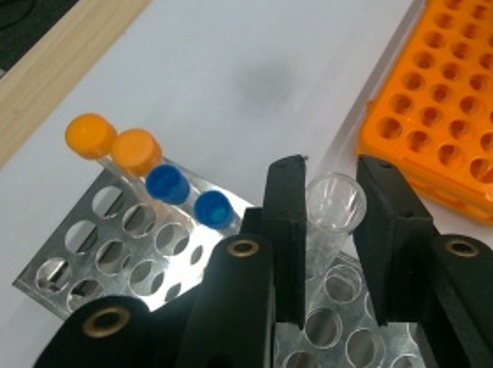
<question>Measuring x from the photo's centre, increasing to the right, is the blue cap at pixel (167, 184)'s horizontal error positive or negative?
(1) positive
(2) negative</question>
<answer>(2) negative</answer>
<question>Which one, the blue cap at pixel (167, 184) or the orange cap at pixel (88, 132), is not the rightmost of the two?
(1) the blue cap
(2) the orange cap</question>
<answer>(2) the orange cap</answer>
